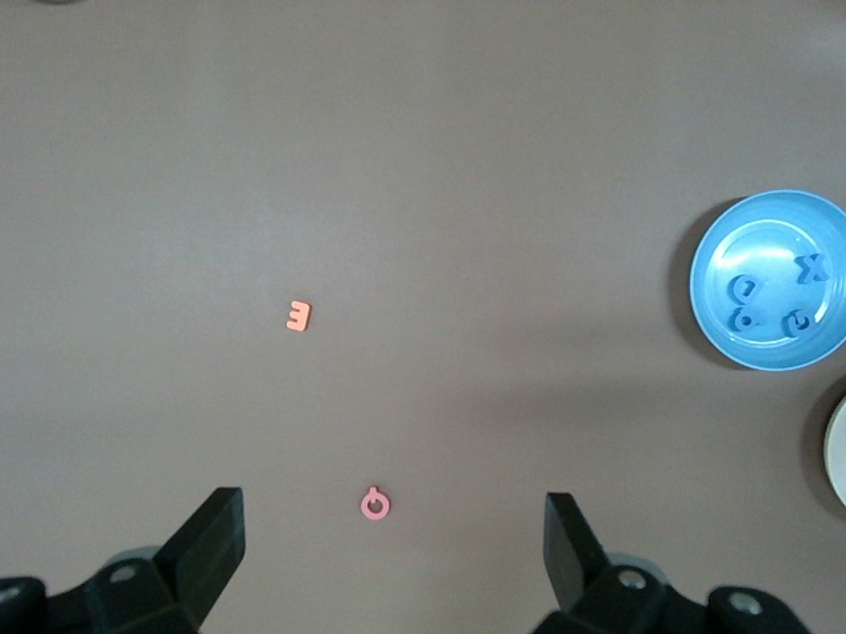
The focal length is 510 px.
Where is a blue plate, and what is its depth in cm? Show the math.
Location: (768, 271)
Endpoints: (768, 192), (768, 370)
Span in the image = 370 − 192 = 178 px
Actual span ≈ 19.6 cm
Depth = focal length × actual span / span in the image = 510 × 19.6 / 178 = 56.2 cm
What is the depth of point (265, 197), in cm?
57.6
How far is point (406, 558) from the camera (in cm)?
60.8
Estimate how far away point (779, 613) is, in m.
0.094
